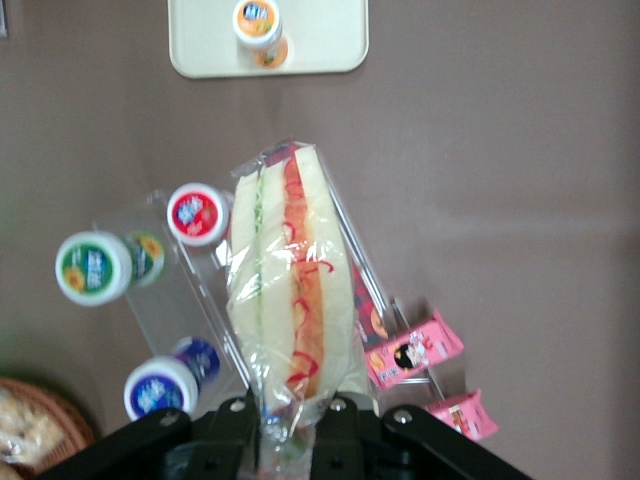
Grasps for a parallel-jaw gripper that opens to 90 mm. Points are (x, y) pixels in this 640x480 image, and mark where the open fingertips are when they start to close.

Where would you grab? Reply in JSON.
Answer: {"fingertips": [[100, 221], [119, 309]]}

